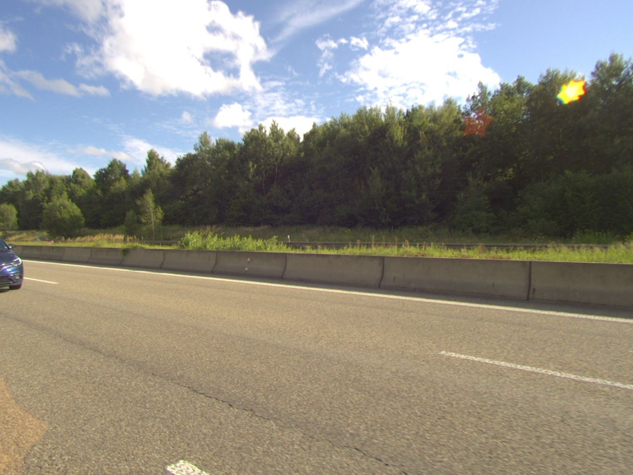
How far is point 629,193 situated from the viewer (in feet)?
109

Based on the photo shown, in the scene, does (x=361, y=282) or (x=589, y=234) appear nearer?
(x=361, y=282)

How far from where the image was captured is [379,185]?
155 ft

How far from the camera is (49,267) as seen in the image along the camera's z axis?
21.2 meters

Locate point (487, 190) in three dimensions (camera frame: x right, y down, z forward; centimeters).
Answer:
(1828, -493, 4680)

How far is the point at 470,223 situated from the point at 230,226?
36101 millimetres

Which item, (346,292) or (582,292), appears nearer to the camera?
(582,292)

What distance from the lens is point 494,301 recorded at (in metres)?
9.22

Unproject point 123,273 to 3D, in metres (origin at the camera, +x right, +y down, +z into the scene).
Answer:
(-7.84, 1.42, 16.98)

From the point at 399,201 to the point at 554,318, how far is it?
138 feet

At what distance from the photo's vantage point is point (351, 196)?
56413 millimetres

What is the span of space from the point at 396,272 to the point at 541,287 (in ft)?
10.9

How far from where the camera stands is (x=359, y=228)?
50.3 meters

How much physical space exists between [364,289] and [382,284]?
0.49m

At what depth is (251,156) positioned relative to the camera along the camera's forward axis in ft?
225

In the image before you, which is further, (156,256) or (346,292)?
(156,256)

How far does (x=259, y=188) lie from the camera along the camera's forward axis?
69.8 meters

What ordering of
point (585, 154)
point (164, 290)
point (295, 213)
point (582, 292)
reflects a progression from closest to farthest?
point (582, 292), point (164, 290), point (585, 154), point (295, 213)

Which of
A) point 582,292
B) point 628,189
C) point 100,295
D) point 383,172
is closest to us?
point 582,292

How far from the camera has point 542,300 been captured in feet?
29.2

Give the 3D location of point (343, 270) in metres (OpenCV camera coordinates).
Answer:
(0.75, 0.92, 12.17)

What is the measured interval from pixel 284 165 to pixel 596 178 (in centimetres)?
4402

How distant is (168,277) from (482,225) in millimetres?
33036
